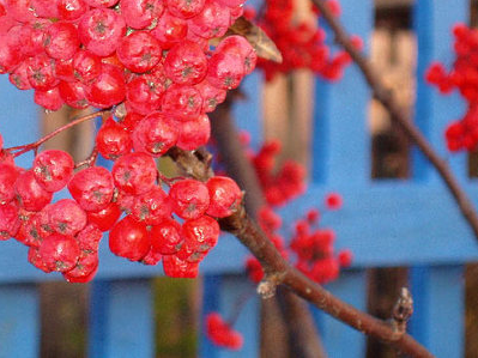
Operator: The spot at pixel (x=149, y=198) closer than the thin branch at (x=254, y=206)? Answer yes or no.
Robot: Yes.
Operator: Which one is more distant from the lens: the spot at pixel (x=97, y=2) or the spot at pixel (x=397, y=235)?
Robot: The spot at pixel (x=397, y=235).
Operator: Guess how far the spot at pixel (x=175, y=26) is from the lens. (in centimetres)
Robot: About 25.2 centimeters.
